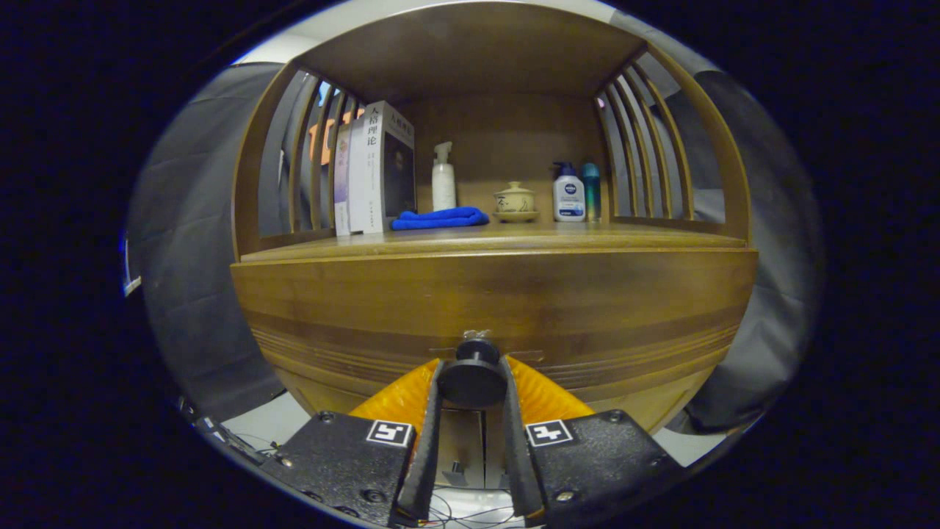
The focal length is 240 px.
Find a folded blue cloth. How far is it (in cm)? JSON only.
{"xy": [439, 219], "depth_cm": 34.1}
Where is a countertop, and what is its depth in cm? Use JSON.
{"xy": [499, 239], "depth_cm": 13.5}
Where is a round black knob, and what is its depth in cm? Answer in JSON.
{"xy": [472, 378], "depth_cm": 10.7}
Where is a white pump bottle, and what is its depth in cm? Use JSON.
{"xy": [569, 193], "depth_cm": 41.4}
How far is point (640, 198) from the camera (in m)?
0.32
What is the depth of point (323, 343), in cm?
15.6
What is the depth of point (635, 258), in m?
0.12
